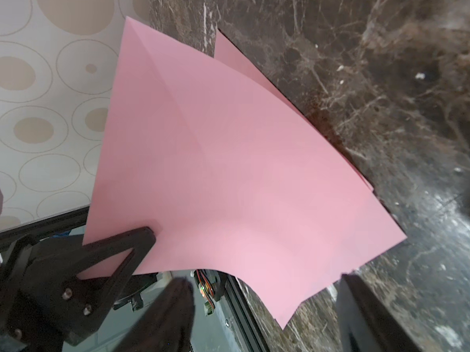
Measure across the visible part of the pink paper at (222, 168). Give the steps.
True size ≈ 17.4 cm
Opposite edges: (105, 125), (404, 237)
Size in pixels = √((404 − 105)² + (237 − 125)²) = 319 px
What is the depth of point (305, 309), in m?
0.21
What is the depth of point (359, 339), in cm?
7.2
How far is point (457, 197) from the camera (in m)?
0.10
